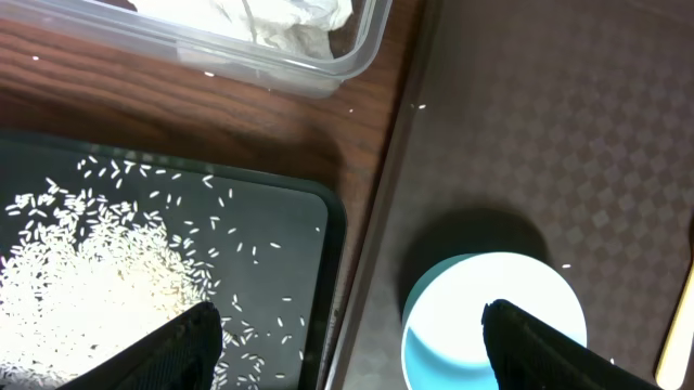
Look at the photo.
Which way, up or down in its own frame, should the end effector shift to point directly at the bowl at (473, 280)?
It's down.

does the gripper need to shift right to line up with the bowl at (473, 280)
Yep

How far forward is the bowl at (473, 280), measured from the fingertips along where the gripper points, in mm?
The bowl at (473, 280) is 136 millimetres ahead.

